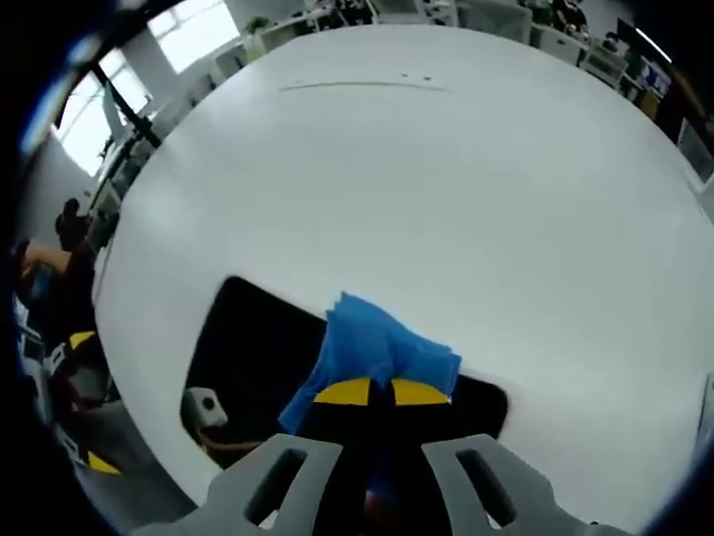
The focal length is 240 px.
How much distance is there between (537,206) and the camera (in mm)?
156

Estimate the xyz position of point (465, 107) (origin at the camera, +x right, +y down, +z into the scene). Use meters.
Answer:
(0.113, -0.196, 0.212)

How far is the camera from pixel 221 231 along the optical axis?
7.82 inches

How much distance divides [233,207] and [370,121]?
0.567ft

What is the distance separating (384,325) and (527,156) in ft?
0.70

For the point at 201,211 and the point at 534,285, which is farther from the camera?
the point at 201,211

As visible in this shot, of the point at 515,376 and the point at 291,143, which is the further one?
the point at 291,143

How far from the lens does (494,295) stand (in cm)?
14.0

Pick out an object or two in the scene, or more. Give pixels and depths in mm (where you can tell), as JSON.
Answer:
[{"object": "mirror", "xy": [251, 346]}, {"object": "cloth", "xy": [374, 346], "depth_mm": 116}]

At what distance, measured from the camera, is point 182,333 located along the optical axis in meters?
0.17

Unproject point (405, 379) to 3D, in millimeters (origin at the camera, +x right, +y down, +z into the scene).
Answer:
(17, 52, 108)

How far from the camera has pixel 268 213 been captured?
194 millimetres

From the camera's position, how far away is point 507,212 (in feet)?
0.52

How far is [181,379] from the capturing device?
15.2 cm

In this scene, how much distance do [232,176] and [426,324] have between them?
0.26m

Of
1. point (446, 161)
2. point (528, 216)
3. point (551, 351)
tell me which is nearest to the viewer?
point (551, 351)

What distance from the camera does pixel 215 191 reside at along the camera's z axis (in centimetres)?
22.5

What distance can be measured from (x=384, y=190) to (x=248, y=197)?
13.8 cm
